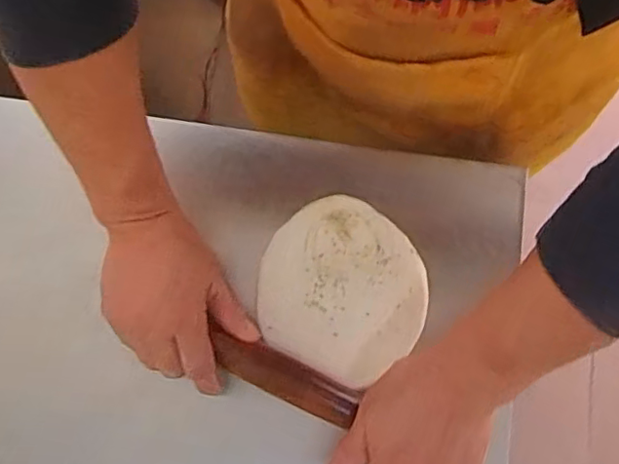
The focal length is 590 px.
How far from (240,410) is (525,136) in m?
0.359

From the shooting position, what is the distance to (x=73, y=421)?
0.493 metres

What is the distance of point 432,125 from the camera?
559 millimetres

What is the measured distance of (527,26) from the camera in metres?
0.387

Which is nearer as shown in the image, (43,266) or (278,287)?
(278,287)

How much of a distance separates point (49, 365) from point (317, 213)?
0.267 metres

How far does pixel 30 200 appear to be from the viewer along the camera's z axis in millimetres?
561

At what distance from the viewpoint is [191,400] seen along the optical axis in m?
0.489

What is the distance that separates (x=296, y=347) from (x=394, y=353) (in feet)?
0.257

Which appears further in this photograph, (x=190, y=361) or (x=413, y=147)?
(x=413, y=147)

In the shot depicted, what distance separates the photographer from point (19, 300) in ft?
1.743

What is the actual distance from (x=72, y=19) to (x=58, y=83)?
1.53 inches

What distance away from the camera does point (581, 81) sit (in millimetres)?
478

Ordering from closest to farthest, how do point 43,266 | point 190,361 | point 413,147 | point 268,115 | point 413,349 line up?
point 190,361 < point 413,349 < point 43,266 < point 413,147 < point 268,115

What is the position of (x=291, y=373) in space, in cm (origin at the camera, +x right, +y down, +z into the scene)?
(-1.3, 10.6, 44.3)

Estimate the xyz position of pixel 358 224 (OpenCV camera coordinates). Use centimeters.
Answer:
(4.1, -0.6, 49.8)

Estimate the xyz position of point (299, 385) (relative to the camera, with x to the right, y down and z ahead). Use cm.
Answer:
(-0.7, 11.4, 44.0)

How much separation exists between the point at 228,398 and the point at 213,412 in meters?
0.017

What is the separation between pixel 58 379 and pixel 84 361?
0.99 inches

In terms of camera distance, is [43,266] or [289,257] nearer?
[289,257]

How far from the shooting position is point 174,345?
42.8 centimetres

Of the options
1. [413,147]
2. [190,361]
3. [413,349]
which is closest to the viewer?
[190,361]

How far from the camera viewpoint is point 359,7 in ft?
1.277
